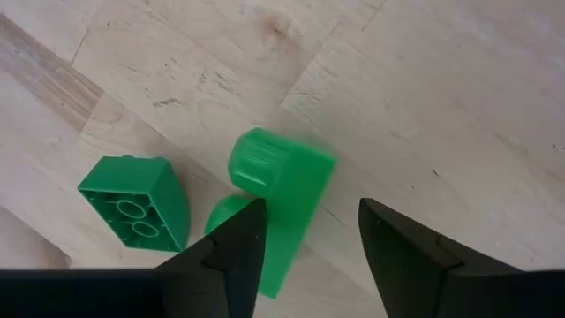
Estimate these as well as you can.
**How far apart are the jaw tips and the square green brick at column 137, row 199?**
7.5 cm

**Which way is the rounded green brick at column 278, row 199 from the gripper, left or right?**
left

